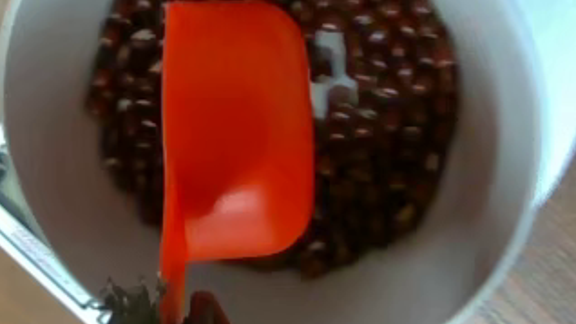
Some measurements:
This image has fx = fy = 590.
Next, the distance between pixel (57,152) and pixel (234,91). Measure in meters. They're about 0.070 m apart.
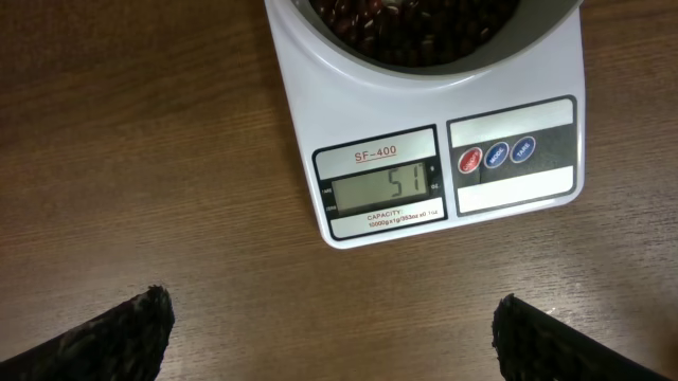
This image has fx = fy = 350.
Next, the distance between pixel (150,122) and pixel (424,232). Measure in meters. They're about 0.177 m apart.
